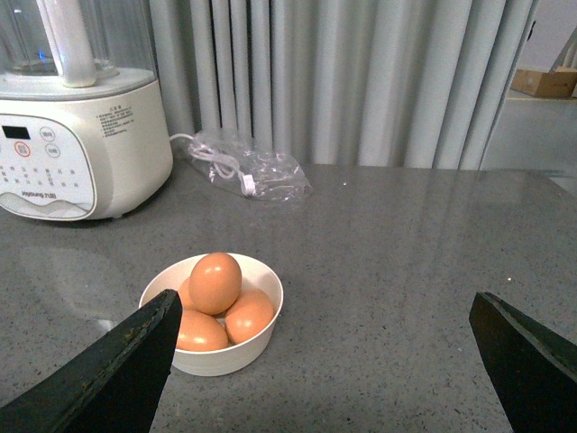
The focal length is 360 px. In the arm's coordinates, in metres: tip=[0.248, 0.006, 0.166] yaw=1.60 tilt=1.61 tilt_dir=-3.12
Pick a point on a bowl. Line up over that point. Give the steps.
Bowl: pixel (243, 356)
Going straight down, the gripper lands: below the picture
Gap right in the picture ≈ -0.045 m
Gap up in the picture ≈ 0.115 m
Picture right, in the arm's axes = (cos(yaw), sin(yaw)) = (cos(1.60), sin(1.60)) = (-0.029, 1.000)
Picture up, in the arm's axes = (-sin(yaw), cos(yaw)) = (-1.000, -0.029)
Move = gap right · picture right + gap up · picture up = -0.045 · (-0.029, 1.000) + 0.115 · (-1.000, -0.029) = (-0.114, -0.048) m
New position = tip + move = (0.248, 0.006) + (-0.114, -0.048) = (0.134, -0.042) m
Length of the move = √((-0.114)² + (-0.048)²) = 0.124 m
Lined up before moving (within 0.02 m)? 0.124 ≥ 0.02, so no
